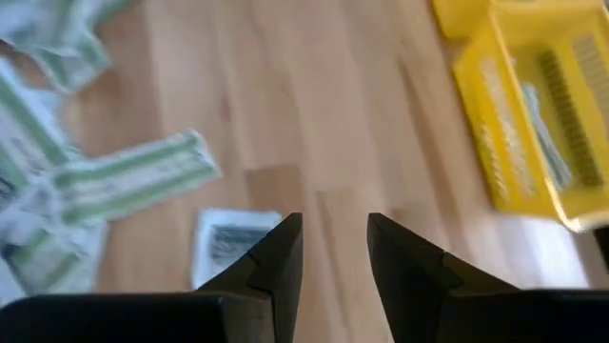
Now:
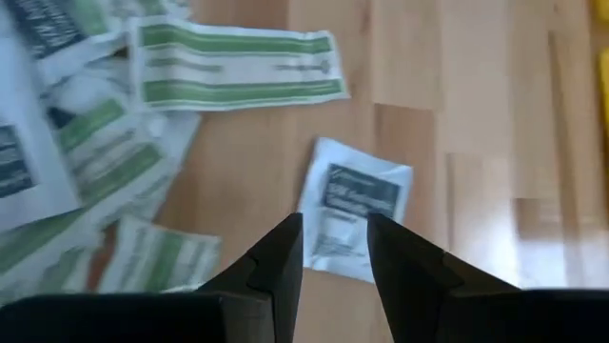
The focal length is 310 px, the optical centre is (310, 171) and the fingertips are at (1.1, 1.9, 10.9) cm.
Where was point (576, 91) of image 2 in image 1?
[436, 104]
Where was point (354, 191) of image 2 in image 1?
[236, 242]
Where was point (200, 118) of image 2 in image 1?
[108, 223]
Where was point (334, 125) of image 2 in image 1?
[213, 198]
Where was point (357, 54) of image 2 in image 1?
[224, 140]
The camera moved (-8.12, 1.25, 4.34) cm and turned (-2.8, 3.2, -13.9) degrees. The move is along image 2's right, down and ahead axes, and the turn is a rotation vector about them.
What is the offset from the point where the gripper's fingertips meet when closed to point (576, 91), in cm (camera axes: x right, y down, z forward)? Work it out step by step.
Same point in image 1: (436, 104)
Lens distortion: small
With the camera's turn undone = (436, 104) rotated by (2.8, -3.2, 13.9) degrees = (431, 120)
Shift in x = 431 - 576 = -145 px
Pixels from centre = 431 - 310 = 121 px
Depth = (focal length × move right - pixels from centre × move ahead) / shift = (310 × (-8.12) - 121 × 4.34) / (-145) = (-2517.2 - 525.14) / (-145) = -3042.34 / (-145) = 21.0 cm
Right of the camera ≈ 18.3 cm
Down from the camera ≈ -5.5 cm
From the fingertips = (right, down, depth) - fingertips = (18.3, -5.5, 21.0) - (1.1, 1.9, 10.9) = (17.2, -7.4, 10.1) cm
Would the fingertips close on that exact spot? no
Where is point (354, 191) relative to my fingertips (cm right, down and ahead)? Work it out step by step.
Same point in image 1: (236, 242)
Lens distortion: small
With the camera's turn undone = (236, 242) rotated by (2.8, -3.2, 13.9) degrees = (205, 205)
Shift in x = 205 - 354 = -149 px
Pixels from centre = 205 - 310 = -105 px
Depth = (focal length × move right - pixels from centre × move ahead) / shift = (310 × (-8.12) - (-105) × 4.34) / (-149) = (-2517.2 - (-455.7)) / (-149) = -2061.5 / (-149) = 13.8 cm
Right of the camera = (x - centre x) × depth / focal length = (354 - 310) × 13.8 / 310 = 2.0 cm
Down from the camera = (y - centre y) × depth / focal length = (191 - 171) × 13.8 / 310 = 0.9 cm
From the fingertips = (right, down, depth) - fingertips = (2.0, 0.9, 13.8) - (1.1, 1.9, 10.9) = (0.9, -1.0, 2.9) cm
Would the fingertips close on that exact spot? no
